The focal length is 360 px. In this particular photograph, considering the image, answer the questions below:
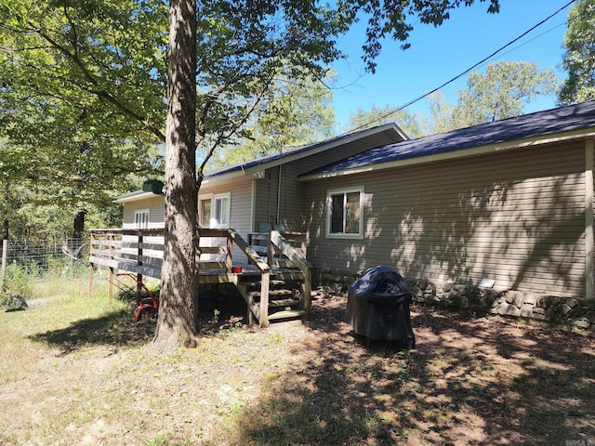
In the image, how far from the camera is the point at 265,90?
839 centimetres

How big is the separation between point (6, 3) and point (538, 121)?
411 inches

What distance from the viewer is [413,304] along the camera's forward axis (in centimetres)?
791

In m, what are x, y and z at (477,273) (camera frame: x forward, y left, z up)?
(7.04, -3.55, -1.00)

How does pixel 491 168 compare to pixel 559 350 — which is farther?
pixel 491 168

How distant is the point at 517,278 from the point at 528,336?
1.26 meters

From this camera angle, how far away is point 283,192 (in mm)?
10836

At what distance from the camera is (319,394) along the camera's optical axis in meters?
3.75

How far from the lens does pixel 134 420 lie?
3.27 m

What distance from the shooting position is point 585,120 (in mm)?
5859

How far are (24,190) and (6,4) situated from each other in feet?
63.7

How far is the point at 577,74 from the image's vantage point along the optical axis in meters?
19.6

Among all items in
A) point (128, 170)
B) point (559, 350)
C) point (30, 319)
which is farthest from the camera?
point (128, 170)

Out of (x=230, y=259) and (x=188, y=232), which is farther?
(x=230, y=259)

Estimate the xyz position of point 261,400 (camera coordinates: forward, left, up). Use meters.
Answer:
(3.61, 0.36, -1.80)

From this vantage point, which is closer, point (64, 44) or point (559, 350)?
point (559, 350)

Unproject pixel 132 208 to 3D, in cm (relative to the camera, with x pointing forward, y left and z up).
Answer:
(2014, 932, 81)

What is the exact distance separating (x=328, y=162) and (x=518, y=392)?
908 centimetres

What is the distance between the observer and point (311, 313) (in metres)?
7.12

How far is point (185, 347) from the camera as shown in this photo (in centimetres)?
503

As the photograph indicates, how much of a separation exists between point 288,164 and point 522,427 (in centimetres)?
888

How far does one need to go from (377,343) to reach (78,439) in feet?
12.1

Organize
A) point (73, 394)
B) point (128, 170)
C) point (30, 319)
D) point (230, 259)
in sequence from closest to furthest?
point (73, 394) → point (230, 259) → point (30, 319) → point (128, 170)
